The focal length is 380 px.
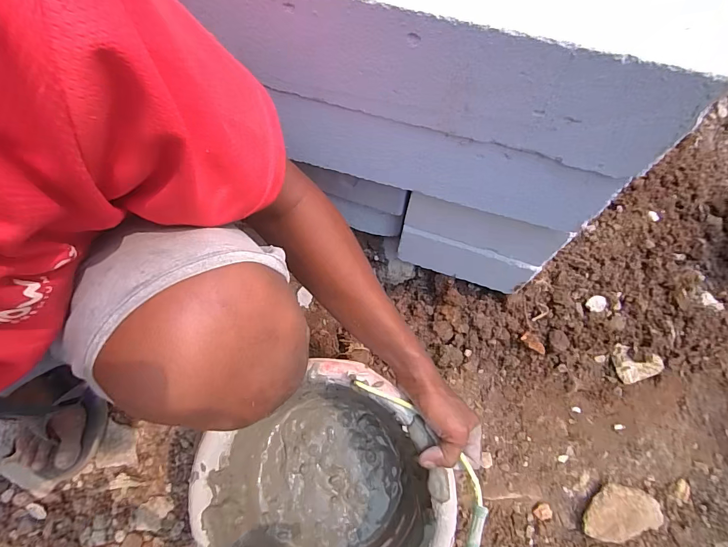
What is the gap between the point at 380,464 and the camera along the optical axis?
538 millimetres

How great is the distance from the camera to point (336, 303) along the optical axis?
0.398m

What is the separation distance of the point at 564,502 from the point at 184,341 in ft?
2.110

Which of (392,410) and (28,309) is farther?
(392,410)

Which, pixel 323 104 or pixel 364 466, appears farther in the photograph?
pixel 364 466

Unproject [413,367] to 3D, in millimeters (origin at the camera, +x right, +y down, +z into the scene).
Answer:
(54, 103, 417)

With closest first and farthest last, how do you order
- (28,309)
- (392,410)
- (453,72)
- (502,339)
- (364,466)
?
(28,309)
(453,72)
(392,410)
(364,466)
(502,339)

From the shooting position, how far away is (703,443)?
625 millimetres

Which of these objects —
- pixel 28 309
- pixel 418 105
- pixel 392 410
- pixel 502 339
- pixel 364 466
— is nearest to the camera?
pixel 28 309

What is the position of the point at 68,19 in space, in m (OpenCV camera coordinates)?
(-0.088, -0.076, 0.114)

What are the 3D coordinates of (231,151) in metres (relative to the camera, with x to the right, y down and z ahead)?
(-0.080, -0.074, 0.229)

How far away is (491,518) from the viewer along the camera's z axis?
1.893 ft

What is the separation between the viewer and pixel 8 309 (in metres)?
0.190

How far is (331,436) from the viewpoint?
546mm

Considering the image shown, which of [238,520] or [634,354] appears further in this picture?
[634,354]

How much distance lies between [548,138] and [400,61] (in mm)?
135

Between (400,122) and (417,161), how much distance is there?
0.052 metres

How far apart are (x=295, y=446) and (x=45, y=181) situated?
474 millimetres

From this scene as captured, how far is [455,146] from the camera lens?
35.3 cm

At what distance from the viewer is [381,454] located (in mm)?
543

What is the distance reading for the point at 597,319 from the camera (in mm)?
629

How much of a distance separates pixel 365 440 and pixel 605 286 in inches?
18.19

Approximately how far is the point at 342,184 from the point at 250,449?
14.83 inches
